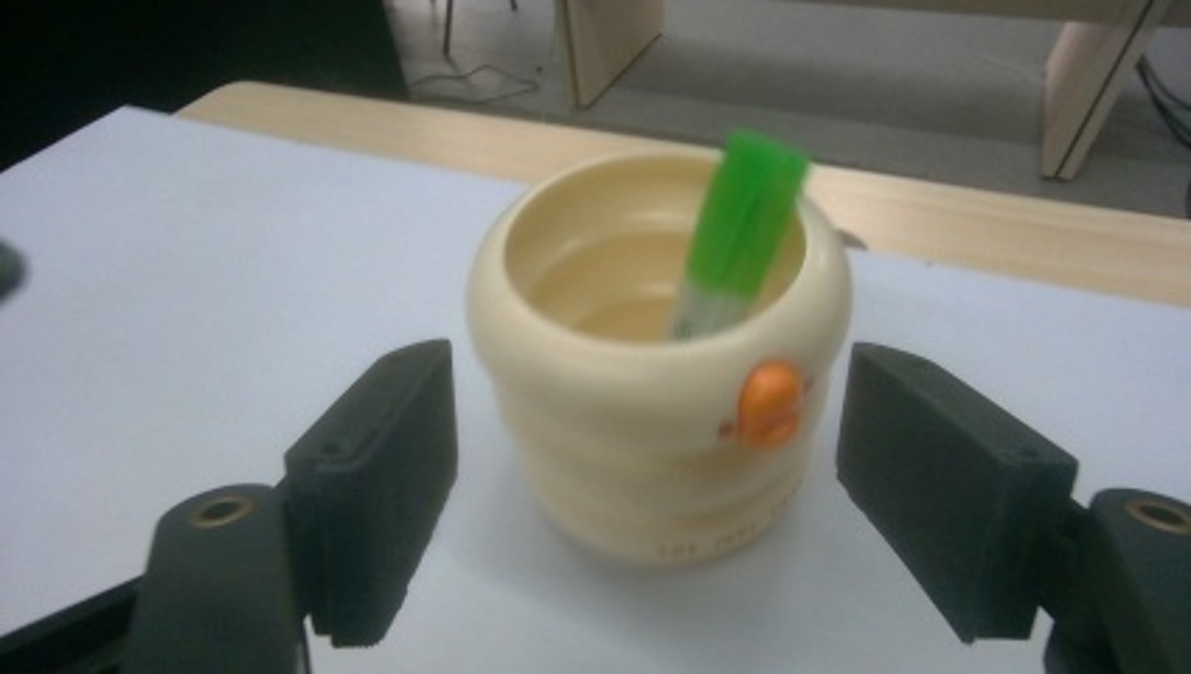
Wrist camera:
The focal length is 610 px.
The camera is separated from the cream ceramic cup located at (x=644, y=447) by fifteen centimetres.
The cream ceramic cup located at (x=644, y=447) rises ten centimetres from the table.
